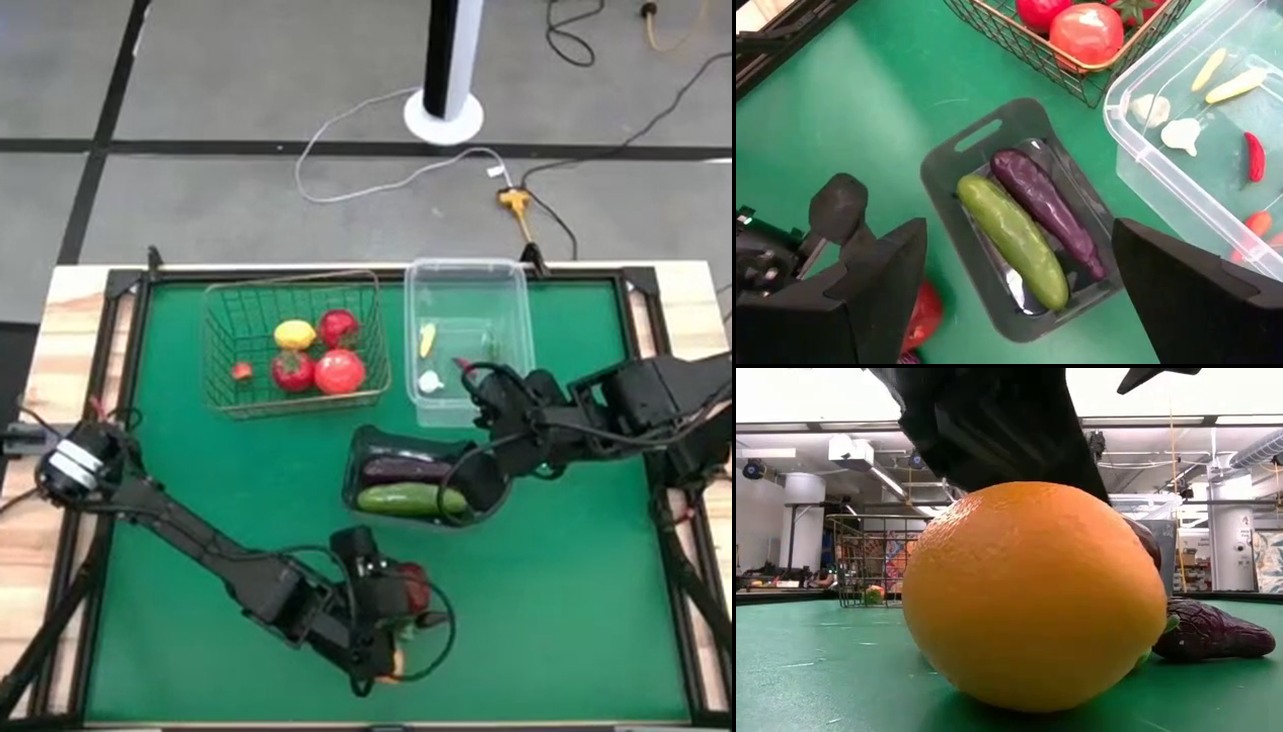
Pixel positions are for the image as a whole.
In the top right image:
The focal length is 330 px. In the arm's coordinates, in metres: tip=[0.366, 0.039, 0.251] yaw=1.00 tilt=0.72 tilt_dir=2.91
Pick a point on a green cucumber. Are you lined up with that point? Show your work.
Green cucumber: pixel (1009, 237)
Going straight down, the gripper lands at: (1075, 271)
Gap right in the picture ≈ -0.059 m
Gap up in the picture ≈ 0.031 m
Picture right, in the arm's axes = (cos(yaw), sin(yaw)) = (cos(1.00), sin(1.00)) = (0.540, 0.841)
Picture up, in the arm's axes = (-sin(yaw), cos(yaw)) = (-0.841, 0.540)
Move = gap right × picture right + gap up × picture up = -0.059 × (0.540, 0.841) + 0.031 × (-0.841, 0.540) = (-0.058, -0.033) m
New position = tip + move = (0.366, 0.039) + (-0.058, -0.033) = (0.308, 0.006) m
Distance to move = √((-0.058)² + (-0.033)²) = 0.067 m
Lined up (within 0.02 m)? 0.067 ≥ 0.02, so no
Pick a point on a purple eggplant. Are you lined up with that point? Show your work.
Purple eggplant: pixel (1046, 209)
Going straight down, the gripper lands at: (1075, 271)
Gap right in the picture ≈ -0.023 m
Gap up in the picture ≈ 0.060 m
Picture right, in the arm's axes = (cos(yaw), sin(yaw)) = (cos(1.00), sin(1.00)) = (0.540, 0.841)
Picture up, in the arm's axes = (-sin(yaw), cos(yaw)) = (-0.841, 0.540)
Move = gap right × picture right + gap up × picture up = -0.023 × (0.540, 0.841) + 0.060 × (-0.841, 0.540) = (-0.063, 0.013) m
New position = tip + move = (0.366, 0.039) + (-0.063, 0.013) = (0.303, 0.052) m
Distance to move = √((-0.063)² + 0.013²) = 0.064 m
Lined up (within 0.02 m)? 0.064 ≥ 0.02, so no
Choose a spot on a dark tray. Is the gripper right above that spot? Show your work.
Dark tray: pixel (940, 168)
Going straight down, the gripper lands at: (1075, 271)
Gap right in the picture ≈ -0.128 m
Gap up in the picture ≈ 0.103 m
Picture right, in the arm's axes = (cos(yaw), sin(yaw)) = (cos(1.00), sin(1.00)) = (0.540, 0.841)
Picture up, in the arm's axes = (-sin(yaw), cos(yaw)) = (-0.841, 0.540)
Move = gap right × picture right + gap up × picture up = -0.128 × (0.540, 0.841) + 0.103 × (-0.841, 0.540) = (-0.156, -0.052) m
New position = tip + move = (0.366, 0.039) + (-0.156, -0.052) = (0.210, -0.013) m
Distance to move = √((-0.156)² + (-0.052)²) = 0.164 m
Lined up (within 0.02 m)? 0.164 ≥ 0.02, so no
